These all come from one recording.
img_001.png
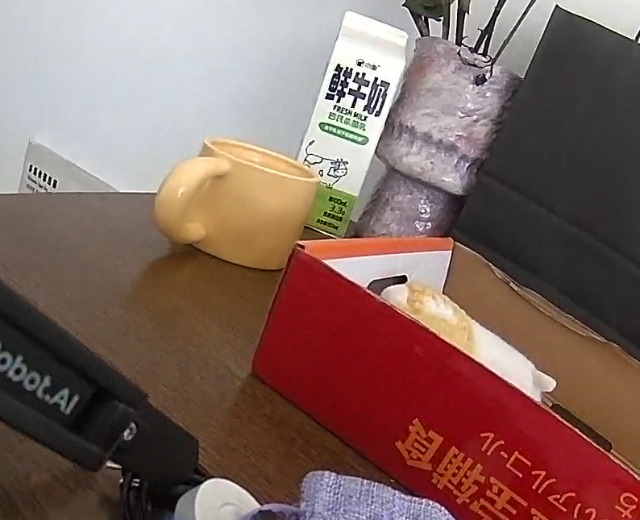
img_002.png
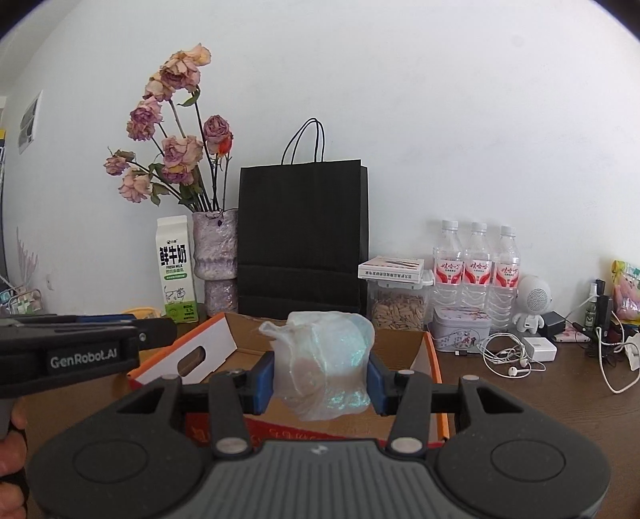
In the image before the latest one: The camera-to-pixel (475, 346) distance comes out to 332 mm.
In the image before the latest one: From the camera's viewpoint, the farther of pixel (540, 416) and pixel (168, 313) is pixel (168, 313).
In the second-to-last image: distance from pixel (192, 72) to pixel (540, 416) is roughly 852 mm
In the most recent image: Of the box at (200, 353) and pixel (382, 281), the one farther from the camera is pixel (382, 281).
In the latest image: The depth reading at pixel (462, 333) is 471 mm.
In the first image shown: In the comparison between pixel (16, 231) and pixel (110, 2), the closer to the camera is pixel (16, 231).
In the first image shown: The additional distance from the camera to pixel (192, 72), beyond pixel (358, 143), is 331 mm.
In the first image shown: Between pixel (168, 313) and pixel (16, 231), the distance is 126 mm.
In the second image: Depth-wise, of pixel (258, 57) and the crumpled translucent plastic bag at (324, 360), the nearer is the crumpled translucent plastic bag at (324, 360).
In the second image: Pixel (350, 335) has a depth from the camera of 135 mm.
